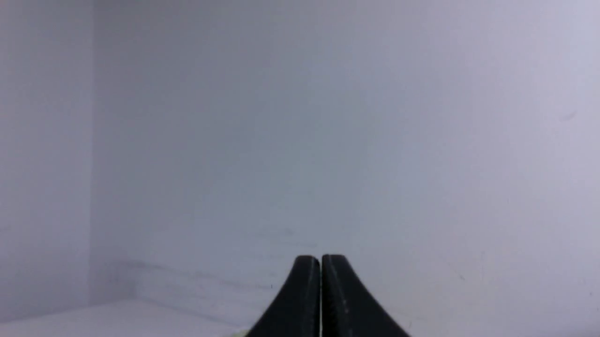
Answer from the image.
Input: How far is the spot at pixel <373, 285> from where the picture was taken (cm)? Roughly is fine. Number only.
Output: 64
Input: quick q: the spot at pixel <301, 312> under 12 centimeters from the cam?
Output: yes
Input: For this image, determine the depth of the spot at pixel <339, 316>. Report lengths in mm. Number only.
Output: 85
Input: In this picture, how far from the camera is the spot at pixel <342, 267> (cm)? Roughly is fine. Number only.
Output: 11
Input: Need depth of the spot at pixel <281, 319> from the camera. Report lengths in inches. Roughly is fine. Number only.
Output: 3
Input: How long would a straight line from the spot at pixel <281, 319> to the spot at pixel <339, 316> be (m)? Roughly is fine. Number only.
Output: 0.01
